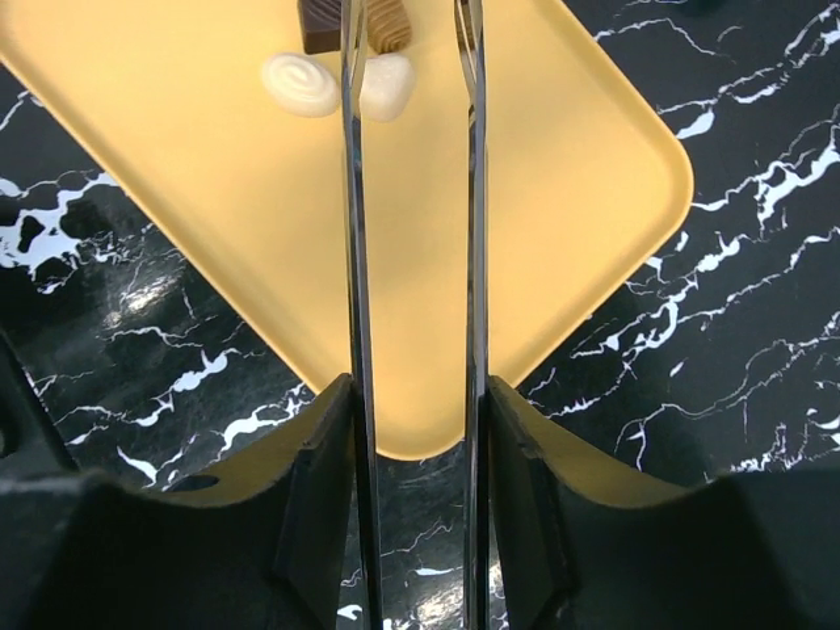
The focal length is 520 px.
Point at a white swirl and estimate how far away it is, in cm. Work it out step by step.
Pixel: (305, 88)
Endpoints: (281, 105), (321, 65)
Size in pixels = √((321 - 281)² + (105 - 65)²) = 57 px
Actual size ≈ 2.7 cm
Depth = focal length × actual size / size in pixels = 520 × 2.7 / 57 = 24.6 cm
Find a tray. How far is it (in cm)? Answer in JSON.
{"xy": [152, 84], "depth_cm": 24.5}
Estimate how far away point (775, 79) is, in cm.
28.5
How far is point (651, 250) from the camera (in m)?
0.260
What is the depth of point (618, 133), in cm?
27.0
